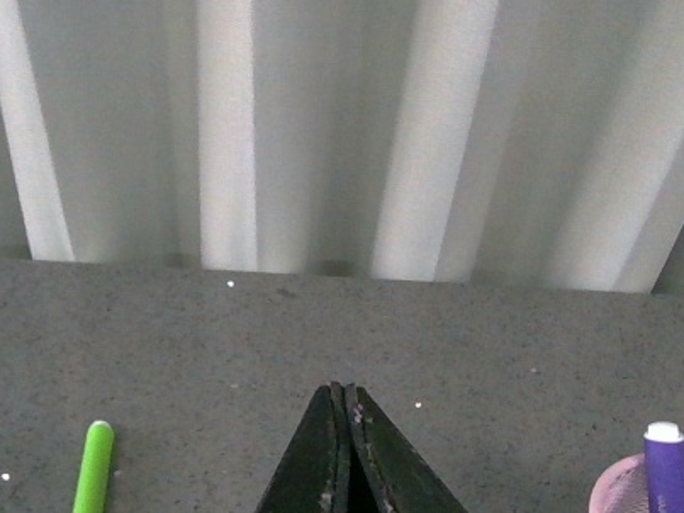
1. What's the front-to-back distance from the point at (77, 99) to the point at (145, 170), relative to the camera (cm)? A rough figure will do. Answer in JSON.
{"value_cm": 7}
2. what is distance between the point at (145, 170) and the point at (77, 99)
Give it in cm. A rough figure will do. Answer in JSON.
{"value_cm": 9}
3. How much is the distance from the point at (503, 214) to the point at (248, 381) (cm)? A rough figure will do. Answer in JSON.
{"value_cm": 26}
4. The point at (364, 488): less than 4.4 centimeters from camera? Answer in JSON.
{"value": false}
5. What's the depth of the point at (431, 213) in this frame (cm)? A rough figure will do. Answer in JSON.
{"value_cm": 54}
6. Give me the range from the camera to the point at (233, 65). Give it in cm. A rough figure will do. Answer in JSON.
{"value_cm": 45}
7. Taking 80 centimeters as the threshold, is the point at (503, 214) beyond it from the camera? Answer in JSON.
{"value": false}
